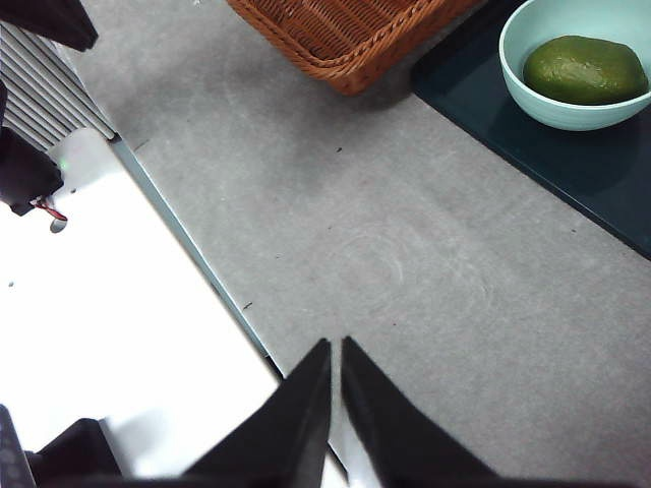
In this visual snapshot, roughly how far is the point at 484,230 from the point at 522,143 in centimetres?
7.9

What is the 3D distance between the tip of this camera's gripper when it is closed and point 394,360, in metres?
0.21

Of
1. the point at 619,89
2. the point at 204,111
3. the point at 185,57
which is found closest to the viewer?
the point at 619,89

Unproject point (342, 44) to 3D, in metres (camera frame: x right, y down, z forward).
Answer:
(0.009, -0.196, 0.454)

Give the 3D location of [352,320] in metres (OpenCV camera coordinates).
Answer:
(0.014, 0.058, 0.340)

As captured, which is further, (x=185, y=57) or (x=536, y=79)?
(x=185, y=57)

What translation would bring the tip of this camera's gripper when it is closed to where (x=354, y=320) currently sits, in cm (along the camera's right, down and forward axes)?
(1.5, 2.8, 21.6)

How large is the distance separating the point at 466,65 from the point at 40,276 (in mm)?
435

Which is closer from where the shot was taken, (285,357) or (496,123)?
(285,357)

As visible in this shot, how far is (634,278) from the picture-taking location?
306 mm

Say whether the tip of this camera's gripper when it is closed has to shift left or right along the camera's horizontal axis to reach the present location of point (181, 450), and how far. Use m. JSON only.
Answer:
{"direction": "left", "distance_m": 0.110}

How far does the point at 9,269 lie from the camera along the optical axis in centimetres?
44.3

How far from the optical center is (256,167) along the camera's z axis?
0.42m

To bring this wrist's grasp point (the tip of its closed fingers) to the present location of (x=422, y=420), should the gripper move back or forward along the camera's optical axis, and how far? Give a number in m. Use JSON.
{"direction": "back", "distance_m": 0.042}

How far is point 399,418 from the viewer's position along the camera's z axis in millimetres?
81

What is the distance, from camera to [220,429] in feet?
1.08

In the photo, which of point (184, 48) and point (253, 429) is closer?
point (253, 429)

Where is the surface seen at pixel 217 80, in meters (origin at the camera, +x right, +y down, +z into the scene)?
(-0.122, -0.170, 0.484)

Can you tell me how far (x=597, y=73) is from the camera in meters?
0.31

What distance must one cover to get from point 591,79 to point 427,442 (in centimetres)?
32.2

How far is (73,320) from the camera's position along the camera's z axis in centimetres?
40.0

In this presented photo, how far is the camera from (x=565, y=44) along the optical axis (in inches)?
12.93

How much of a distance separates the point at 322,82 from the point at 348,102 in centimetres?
3.9

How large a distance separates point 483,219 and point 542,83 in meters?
0.10

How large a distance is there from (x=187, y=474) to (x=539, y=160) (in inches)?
13.83

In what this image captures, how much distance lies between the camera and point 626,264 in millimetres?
310

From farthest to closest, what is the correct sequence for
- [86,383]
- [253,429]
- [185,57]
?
[185,57]
[86,383]
[253,429]
